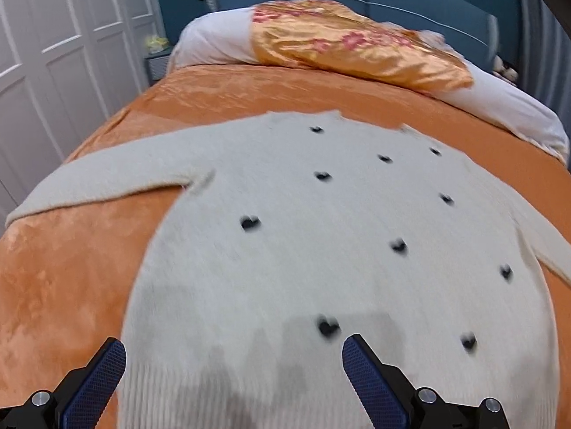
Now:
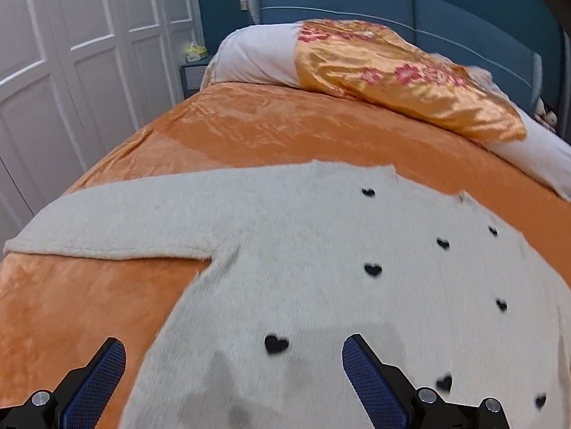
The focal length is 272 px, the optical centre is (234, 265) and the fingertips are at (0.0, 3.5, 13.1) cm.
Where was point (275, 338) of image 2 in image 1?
[249, 221]
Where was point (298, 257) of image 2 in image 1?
[260, 173]
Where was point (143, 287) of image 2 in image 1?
[139, 211]
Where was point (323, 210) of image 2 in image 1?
[279, 143]
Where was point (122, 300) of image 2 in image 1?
[123, 223]
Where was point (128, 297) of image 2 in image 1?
[128, 220]
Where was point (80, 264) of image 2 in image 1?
[83, 209]
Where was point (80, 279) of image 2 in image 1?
[84, 218]
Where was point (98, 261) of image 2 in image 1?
[98, 203]
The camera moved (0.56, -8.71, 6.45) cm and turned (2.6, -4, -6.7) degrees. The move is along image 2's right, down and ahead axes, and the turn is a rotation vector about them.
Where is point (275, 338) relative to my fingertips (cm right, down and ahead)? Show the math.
Match in image 1: (249, 221)
Lens distortion: small
Corrected for the turn = (249, 221) rotated by (-2.6, 4, 6.7) degrees = (272, 236)
Parallax in y = 236 − 338 = -102 px
Pixels from centre = 236 − 265 = -29 px
Depth = (focal length × move down − pixels from centre × move ahead) / parallax = (272 × (-8.71) − (-29) × 6.45) / (-102) = (-2369.12 − (-187.05)) / (-102) = -2182.07 / (-102) = 21.4 cm
Right of the camera ≈ 3.3 cm
Down from the camera ≈ 5.9 cm
From the fingertips = (right, down, depth) − fingertips = (3.3, 5.9, 21.4) − (0.0, 3.5, 13.1) = (3.3, 2.4, 8.3) cm
Between the fingers? no
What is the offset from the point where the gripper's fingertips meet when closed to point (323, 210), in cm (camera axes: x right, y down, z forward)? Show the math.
Match in image 1: (279, 143)
Lens distortion: too large to triangulate
Depth ≈ 30.7 cm
Right of the camera ≈ 10.6 cm
Down from the camera ≈ -6.6 cm
From the fingertips = (right, down, depth) − fingertips = (10.6, -6.6, 30.7) − (0.0, 3.5, 13.1) = (10.6, -10.1, 17.6) cm
Between the fingers? no
